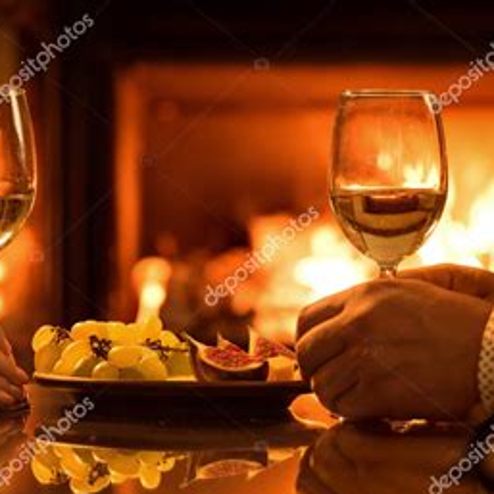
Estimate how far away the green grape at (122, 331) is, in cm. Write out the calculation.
Edges: (106, 333), (135, 333)
Actual size ≈ 2.0 cm
Size in the image = 135 - 106 = 29 px
Focal length ≈ 2200 px
Distance from the camera = focal length · actual size / size in the image = 2200 · 2.0 / 29 = 151.7 cm
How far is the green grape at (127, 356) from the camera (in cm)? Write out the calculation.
Edges: (107, 356), (143, 356)
Actual size ≈ 2.4 cm
Size in the image = 143 - 107 = 36 px
Distance from the camera = focal length · actual size / size in the image = 2200 · 2.4 / 36 = 146.7 cm
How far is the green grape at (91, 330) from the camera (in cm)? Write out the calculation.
Edges: (70, 331), (106, 328)
Actual size ≈ 2.6 cm
Size in the image = √((106 - 70)² + (331 - 328)²) = 36 px
Distance from the camera = focal length · actual size / size in the image = 2200 · 2.6 / 36 = 158.9 cm
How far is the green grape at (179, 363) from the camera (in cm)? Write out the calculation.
Edges: (165, 365), (192, 365)
Actual size ≈ 1.9 cm
Size in the image = 192 - 165 = 27 px
Distance from the camera = focal length · actual size / size in the image = 2200 · 1.9 / 27 = 154.8 cm
